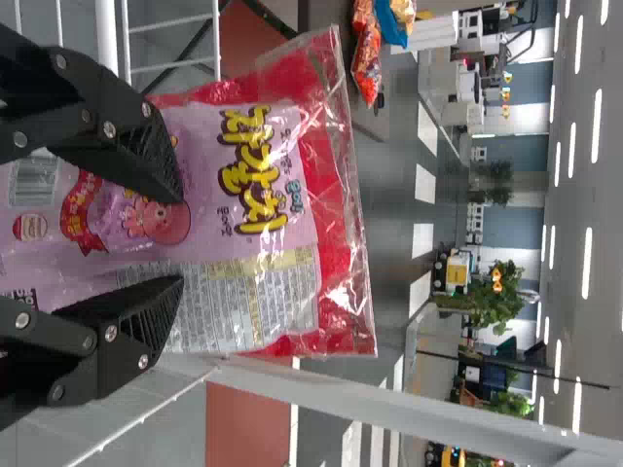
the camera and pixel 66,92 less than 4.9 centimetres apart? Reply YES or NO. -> NO.
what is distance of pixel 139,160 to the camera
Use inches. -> 5.6 inches, roughly.
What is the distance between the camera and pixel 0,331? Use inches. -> 3.7 inches.
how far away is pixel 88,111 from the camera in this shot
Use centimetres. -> The camera is 11.7 centimetres from pixel 88,111.
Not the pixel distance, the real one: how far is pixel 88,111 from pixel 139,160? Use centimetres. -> That's roughly 2.8 centimetres.
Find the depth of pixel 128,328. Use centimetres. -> 13.7 centimetres from the camera.
